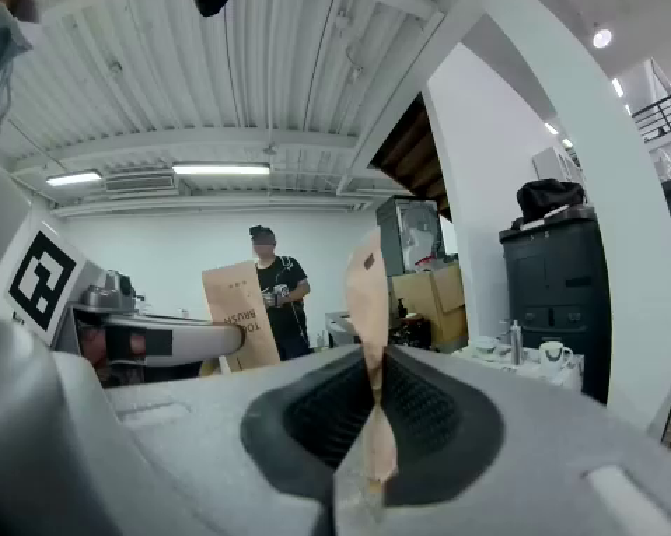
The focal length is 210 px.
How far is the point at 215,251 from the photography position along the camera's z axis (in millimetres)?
3557

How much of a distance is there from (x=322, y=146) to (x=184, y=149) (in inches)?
75.50

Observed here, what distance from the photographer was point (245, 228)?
3.708m

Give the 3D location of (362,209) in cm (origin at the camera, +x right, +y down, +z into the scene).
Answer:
(52.4, -119.4, 416.4)

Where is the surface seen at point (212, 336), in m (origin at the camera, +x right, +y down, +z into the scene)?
(-0.098, 0.055, 0.160)

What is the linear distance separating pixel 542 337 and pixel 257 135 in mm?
3092

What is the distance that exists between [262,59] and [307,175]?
216.8cm

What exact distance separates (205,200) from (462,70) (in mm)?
4130

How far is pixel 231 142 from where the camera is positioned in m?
2.123

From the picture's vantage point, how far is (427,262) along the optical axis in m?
1.714

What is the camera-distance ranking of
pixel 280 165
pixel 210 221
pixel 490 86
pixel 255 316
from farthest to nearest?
pixel 210 221 > pixel 280 165 > pixel 490 86 > pixel 255 316

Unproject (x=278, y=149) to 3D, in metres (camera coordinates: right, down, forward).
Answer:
(-0.773, -1.474, 2.437)

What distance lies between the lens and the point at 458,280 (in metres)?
1.227

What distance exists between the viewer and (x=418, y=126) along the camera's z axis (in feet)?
6.251

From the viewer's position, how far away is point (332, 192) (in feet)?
12.823

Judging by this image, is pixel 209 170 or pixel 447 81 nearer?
pixel 447 81

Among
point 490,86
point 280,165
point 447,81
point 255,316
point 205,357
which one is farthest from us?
point 280,165

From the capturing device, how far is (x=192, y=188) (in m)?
3.505

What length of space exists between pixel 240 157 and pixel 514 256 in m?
3.383

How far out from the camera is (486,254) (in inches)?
45.75

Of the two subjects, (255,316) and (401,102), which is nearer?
(255,316)

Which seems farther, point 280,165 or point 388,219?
point 280,165

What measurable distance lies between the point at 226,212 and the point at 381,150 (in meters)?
2.897
